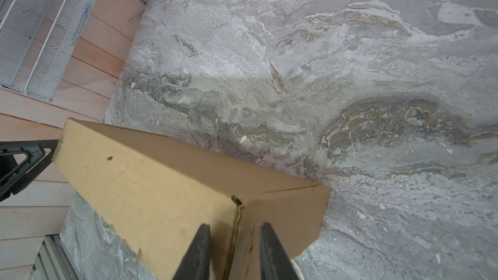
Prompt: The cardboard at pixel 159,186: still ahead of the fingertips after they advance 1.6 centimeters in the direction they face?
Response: yes

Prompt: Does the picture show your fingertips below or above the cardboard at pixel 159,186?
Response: below

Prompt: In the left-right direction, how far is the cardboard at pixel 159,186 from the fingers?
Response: left: 4.1 centimeters

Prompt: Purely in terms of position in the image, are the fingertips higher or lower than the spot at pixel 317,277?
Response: higher

